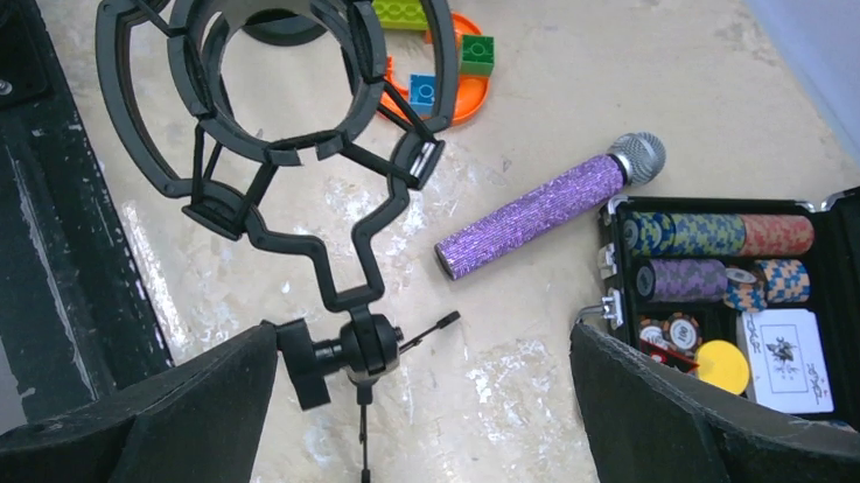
Distance, the purple microphone at column 577, row 191 to the case at column 859, row 257? 0.267 m
I'm about to grab the purple microphone at column 577, row 191. How wide is it? 0.038 m
How far does the camera sit from the purple microphone at column 577, row 191? 0.454 m
